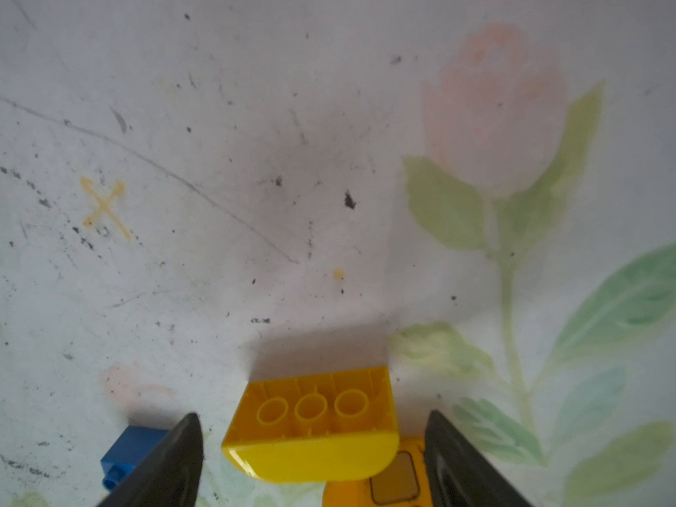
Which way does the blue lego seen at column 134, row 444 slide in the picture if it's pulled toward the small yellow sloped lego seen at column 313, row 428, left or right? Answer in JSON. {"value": "right"}
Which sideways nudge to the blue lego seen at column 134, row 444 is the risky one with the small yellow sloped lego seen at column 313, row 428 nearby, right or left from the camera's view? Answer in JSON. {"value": "right"}
